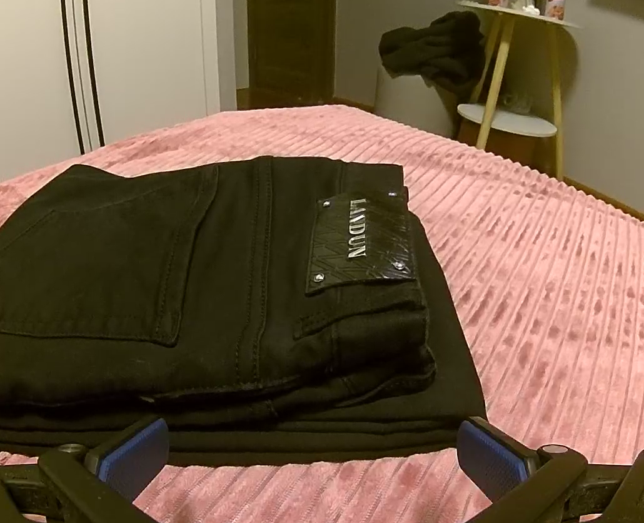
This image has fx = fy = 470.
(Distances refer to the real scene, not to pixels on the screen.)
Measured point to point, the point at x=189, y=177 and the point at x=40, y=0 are 43.9 in apart.
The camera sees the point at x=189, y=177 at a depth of 13.0 in.
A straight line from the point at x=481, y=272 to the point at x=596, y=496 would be 10.5 in long.
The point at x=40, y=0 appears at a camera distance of 37.2 in.
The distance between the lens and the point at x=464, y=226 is 15.3 in.
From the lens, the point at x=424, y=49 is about 67.1 in away.
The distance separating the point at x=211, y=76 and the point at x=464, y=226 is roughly 49.9 in.
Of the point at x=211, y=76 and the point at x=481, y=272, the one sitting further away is the point at x=211, y=76.
